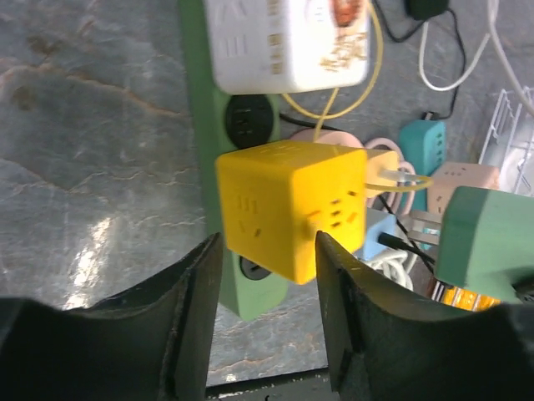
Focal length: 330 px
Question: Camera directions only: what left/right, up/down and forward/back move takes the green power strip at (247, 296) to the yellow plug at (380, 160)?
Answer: right by 9.1cm, up by 9.3cm, back by 0.3cm

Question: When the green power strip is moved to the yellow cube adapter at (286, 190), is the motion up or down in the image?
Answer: up

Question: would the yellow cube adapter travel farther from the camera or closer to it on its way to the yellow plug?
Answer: farther

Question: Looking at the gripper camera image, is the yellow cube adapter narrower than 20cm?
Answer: yes

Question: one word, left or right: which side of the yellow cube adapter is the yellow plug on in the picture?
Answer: right

